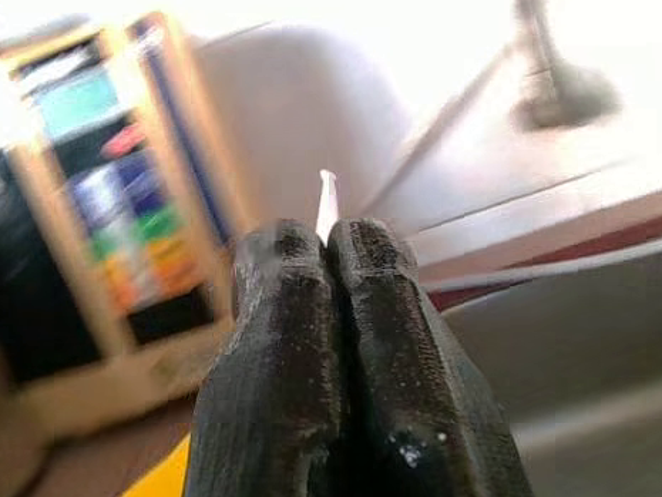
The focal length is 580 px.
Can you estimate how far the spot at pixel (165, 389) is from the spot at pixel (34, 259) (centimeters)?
Approximately 13.4 centimeters.
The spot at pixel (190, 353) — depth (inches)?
16.3 inches or so.
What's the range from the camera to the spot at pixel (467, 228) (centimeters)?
The depth is 57.0 centimeters.
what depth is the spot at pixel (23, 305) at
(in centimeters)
Close to 40.3 centimeters.
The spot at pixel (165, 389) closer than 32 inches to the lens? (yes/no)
yes
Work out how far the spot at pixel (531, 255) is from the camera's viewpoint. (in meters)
About 0.530 meters from the camera.
